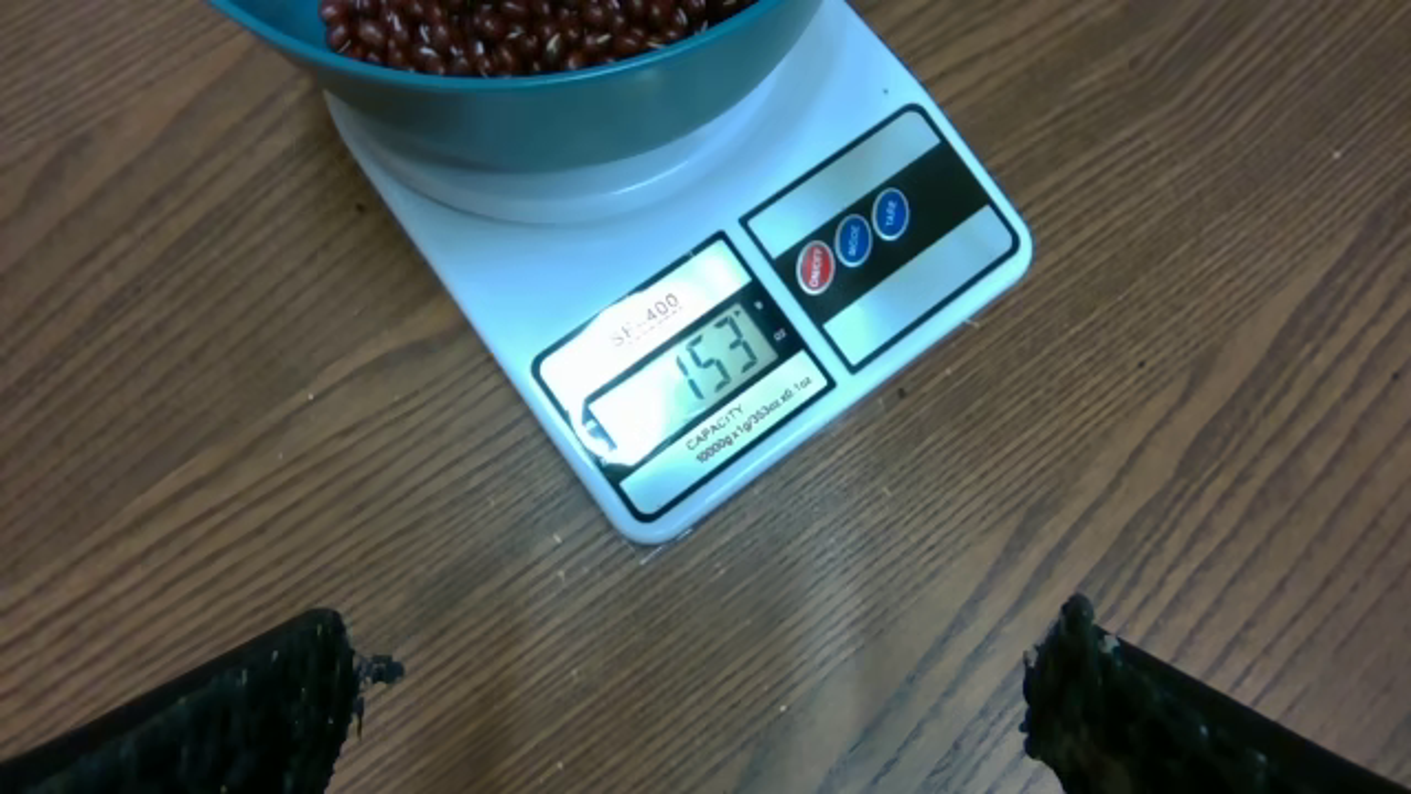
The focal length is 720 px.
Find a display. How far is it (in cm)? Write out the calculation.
Location: (697, 371)
Edge pixels: (606, 434), (757, 327)
Size in pixels = √((757 − 606)² + (434 − 327)²) = 185 px
Real size ≈ 5.2 cm
Distance = focal length × real size / size in pixels = 720 × 5.2 / 185 = 20.2 cm
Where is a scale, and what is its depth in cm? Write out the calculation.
Location: (702, 285)
Edge pixels: (481, 334), (881, 44)
Size in pixels = √((881 − 481)² + (334 − 44)²) = 494 px
Real size ≈ 15.0 cm
Distance = focal length × real size / size in pixels = 720 × 15.0 / 494 = 21.9 cm
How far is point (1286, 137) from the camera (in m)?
0.241
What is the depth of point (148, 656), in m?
0.200
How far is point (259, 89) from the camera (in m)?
0.238
